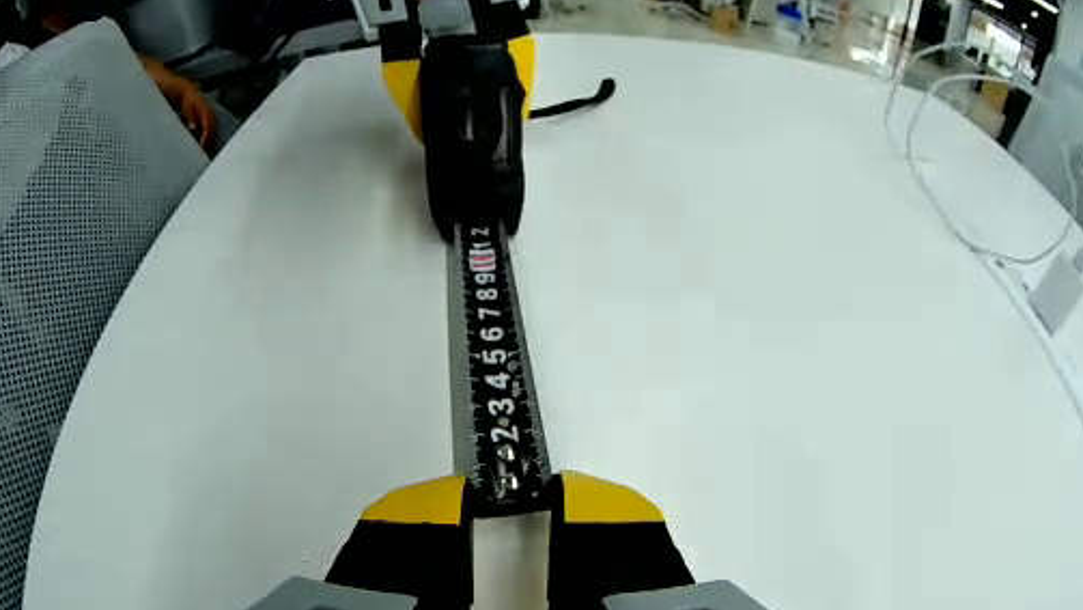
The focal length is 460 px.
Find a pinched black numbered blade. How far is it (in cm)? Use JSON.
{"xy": [500, 453], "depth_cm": 12.1}
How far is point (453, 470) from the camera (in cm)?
13.1
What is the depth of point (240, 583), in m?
0.093
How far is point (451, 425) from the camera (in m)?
0.143
